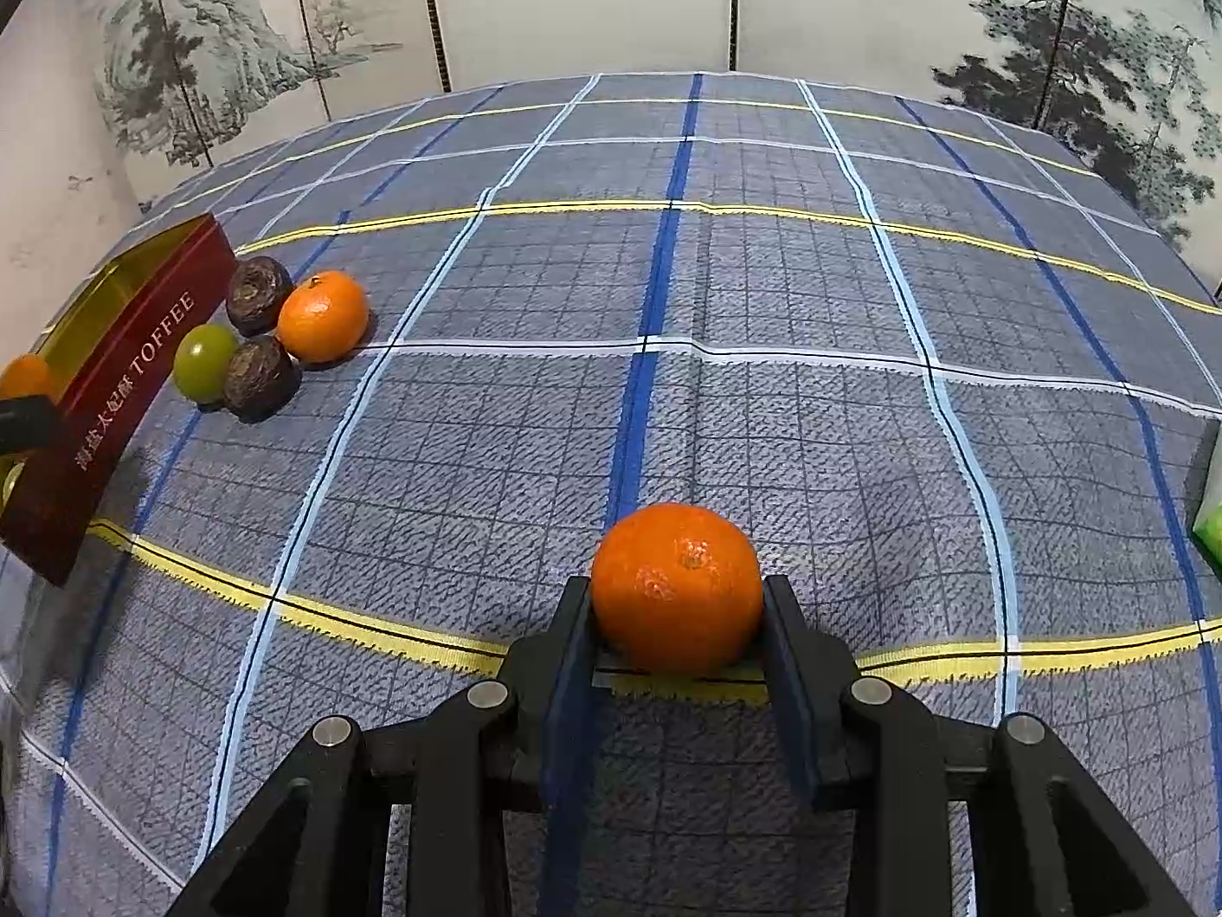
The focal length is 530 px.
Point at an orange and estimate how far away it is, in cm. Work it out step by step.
Location: (676, 573)
Edges: (591, 588), (762, 588)
Apparent size = 762 - 591 = 171 px
True size ≈ 3.5 cm
Distance from the camera = focal length * true size / apparent size = 530 * 3.5 / 171 = 10.8 cm
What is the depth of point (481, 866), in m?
0.044
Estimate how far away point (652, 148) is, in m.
0.302
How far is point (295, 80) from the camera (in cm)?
77.9
